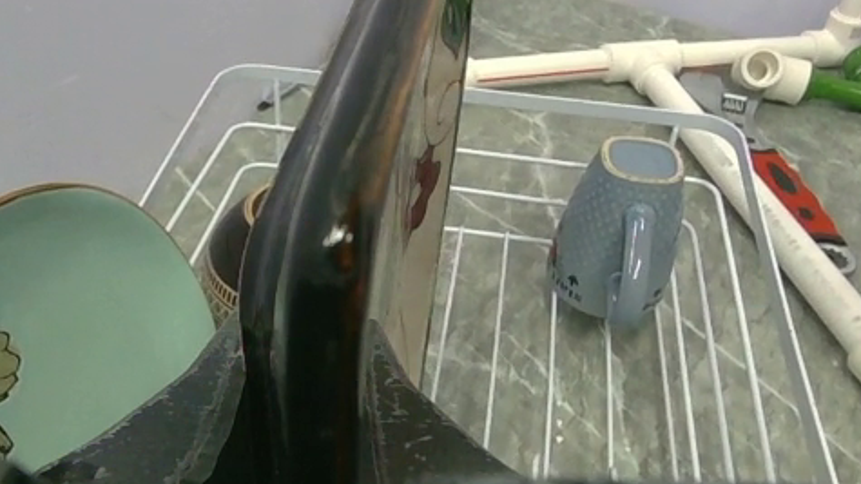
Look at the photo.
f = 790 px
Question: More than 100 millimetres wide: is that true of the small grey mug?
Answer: No

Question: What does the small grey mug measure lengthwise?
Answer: 102 millimetres

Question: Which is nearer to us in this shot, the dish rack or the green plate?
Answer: The green plate

